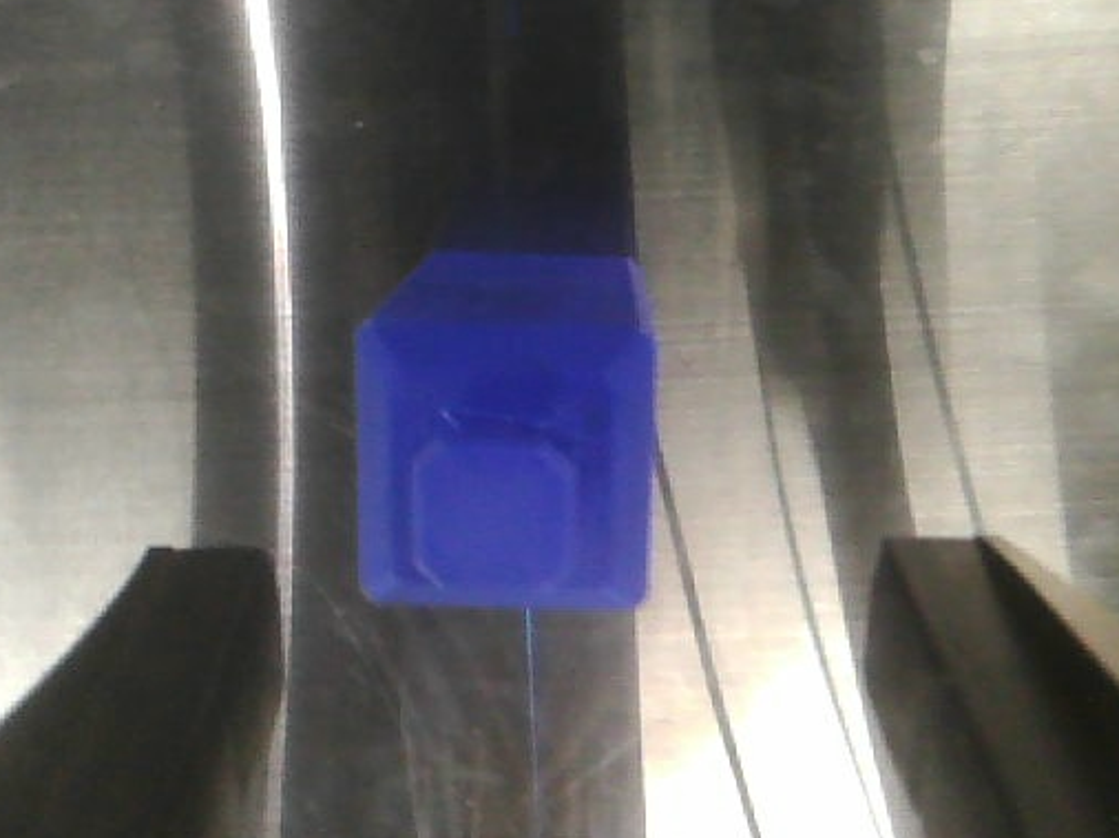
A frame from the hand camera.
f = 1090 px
Would you mind estimating how wide the blue block at [503, 363] is? Give it in mm. Roughly is fine. Answer: That'd be about 43 mm.
